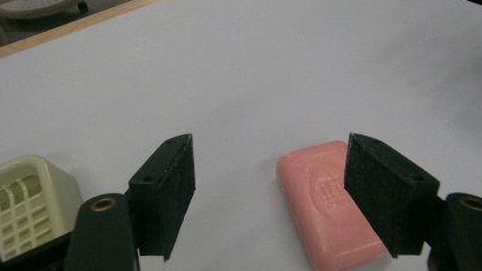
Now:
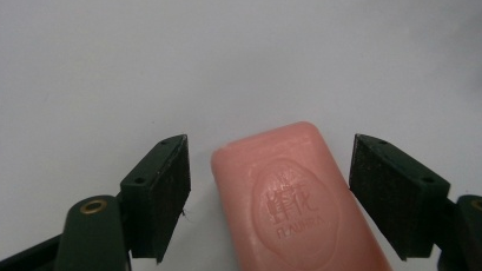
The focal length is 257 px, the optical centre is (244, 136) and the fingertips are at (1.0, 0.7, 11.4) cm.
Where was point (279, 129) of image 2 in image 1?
[323, 144]
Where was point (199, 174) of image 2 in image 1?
[263, 175]
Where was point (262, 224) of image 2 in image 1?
[318, 200]
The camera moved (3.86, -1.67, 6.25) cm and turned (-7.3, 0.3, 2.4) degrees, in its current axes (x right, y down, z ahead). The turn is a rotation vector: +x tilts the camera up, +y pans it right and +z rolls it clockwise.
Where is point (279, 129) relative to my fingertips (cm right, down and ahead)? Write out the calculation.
In image 1: (323, 144)
Lens distortion: small
Without the rotation = (323, 144) rotated by (7.3, -0.3, -2.4) degrees = (321, 108)
Disparity in x = 321 - 279 = 42 px
Pixels from centre = 321 - 244 = 77 px
Depth = (focal length * move right - pixels from centre * move ahead) / disparity = (257 * 3.86 - 77 * 6.25) / 42 = (992.02 - 481.25) / 42 = 510.77 / 42 = 12.2 cm
Right of the camera = (x - centre x) * depth / focal length = (279 - 244) * 12.2 / 257 = 1.7 cm
Down from the camera = (y - centre y) * depth / focal length = (129 - 136) * 12.2 / 257 = -0.3 cm
From the fingertips = (right, down, depth) - fingertips = (1.7, -0.3, 12.2) - (1.0, 0.7, 11.4) = (0.7, -1.0, 0.8) cm
Is that point where the fingertips would close? maybe
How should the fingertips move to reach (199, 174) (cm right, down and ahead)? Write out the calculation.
In image 1: (263, 175)
Lens distortion: small
Without the rotation = (263, 175) rotated by (7.3, -0.3, -2.4) degrees = (262, 141)
Disparity in x = 262 - 199 = 63 px
Pixels from centre = 262 - 244 = 18 px
Depth = (focal length * move right - pixels from centre * move ahead) / disparity = (257 * 3.86 - 18 * 6.25) / 63 = (992.02 - 112.5) / 63 = 879.52 / 63 = 14.0 cm
Right of the camera = (x - centre x) * depth / focal length = (199 - 244) * 14.0 / 257 = -2.5 cm
Down from the camera = (y - centre y) * depth / focal length = (174 - 136) * 14.0 / 257 = 2.1 cm
From the fingertips = (right, down, depth) - fingertips = (-2.5, 2.1, 14.0) - (1.0, 0.7, 11.4) = (-3.5, 1.4, 2.6) cm
Is that point where the fingertips would close? no
